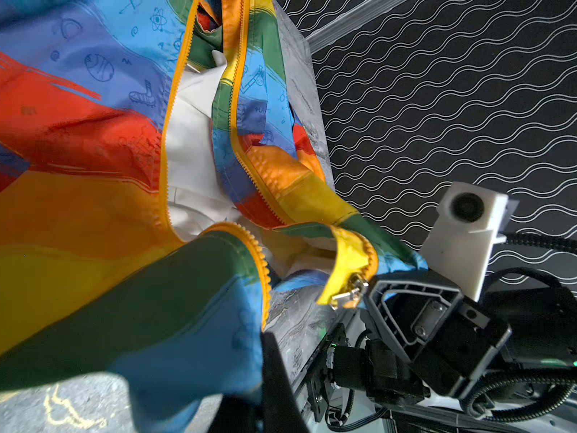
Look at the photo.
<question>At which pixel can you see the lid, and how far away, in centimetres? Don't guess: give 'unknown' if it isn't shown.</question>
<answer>unknown</answer>
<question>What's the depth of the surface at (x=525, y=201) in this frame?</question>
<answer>56.4 cm</answer>
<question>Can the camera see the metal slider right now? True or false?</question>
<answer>true</answer>
